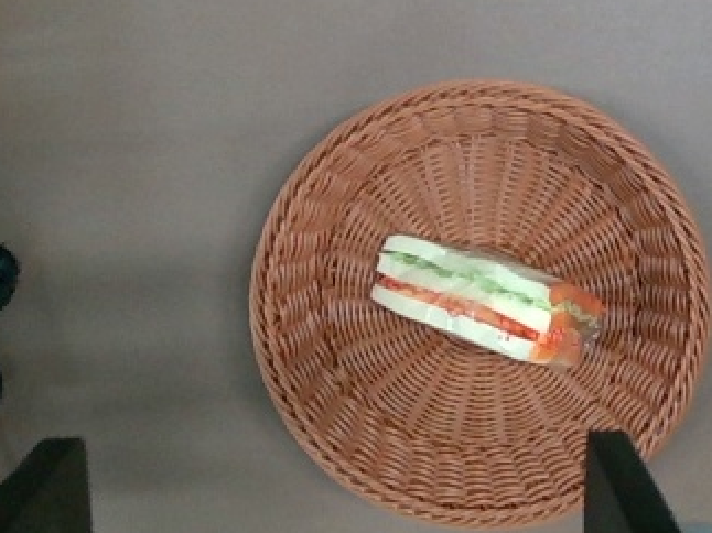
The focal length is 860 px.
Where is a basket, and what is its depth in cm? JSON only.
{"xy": [461, 439], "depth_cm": 59.5}
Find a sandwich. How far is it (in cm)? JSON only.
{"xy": [486, 298], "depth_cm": 49.8}
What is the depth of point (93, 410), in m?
0.613
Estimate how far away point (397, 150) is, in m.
0.571
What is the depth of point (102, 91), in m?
0.591
